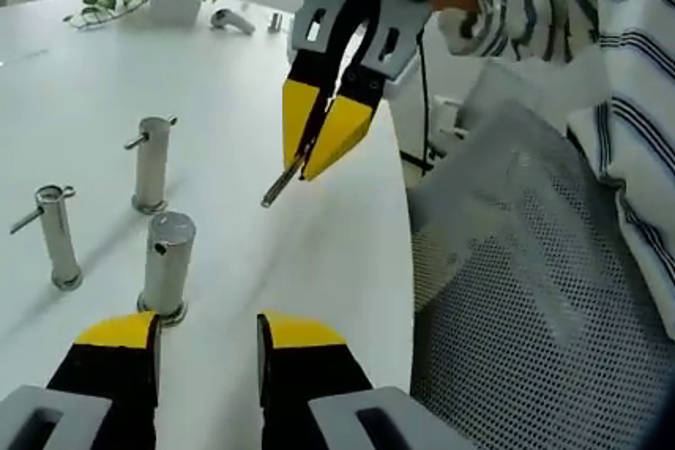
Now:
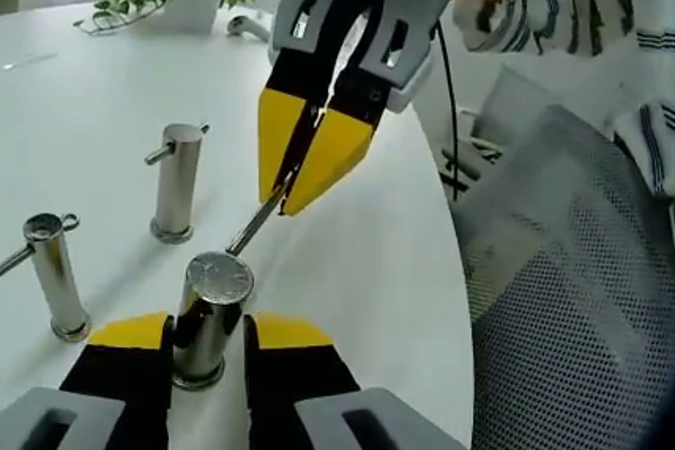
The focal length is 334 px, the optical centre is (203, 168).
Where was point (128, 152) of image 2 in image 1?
[110, 139]
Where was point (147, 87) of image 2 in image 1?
[131, 81]
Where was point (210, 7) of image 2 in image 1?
[194, 0]
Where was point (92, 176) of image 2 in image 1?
[82, 160]
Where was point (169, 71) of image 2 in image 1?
[152, 65]
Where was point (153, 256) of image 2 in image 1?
[134, 223]
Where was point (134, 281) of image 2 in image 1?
[117, 244]
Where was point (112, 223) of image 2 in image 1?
[100, 199]
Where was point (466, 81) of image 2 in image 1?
[450, 72]
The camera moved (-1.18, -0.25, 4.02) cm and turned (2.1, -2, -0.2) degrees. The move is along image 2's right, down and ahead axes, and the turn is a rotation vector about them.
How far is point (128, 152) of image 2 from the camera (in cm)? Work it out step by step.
Same point in image 1: (110, 139)
Lens distortion: small
Corrected for the turn = (110, 139) rotated by (-2.1, 2, 0.2) degrees = (123, 151)
Disparity in x = 123 - 128 = -5 px, too small to triangulate
Estimated depth ≈ 26.0 cm
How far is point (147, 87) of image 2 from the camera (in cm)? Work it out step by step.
Same point in image 1: (131, 81)
Lens distortion: small
Corrected for the turn = (131, 81) rotated by (-2.1, 2, 0.2) degrees = (144, 94)
Disparity in y = 94 - 87 = 7 px, too small to triangulate
Estimated depth ≈ 38.9 cm
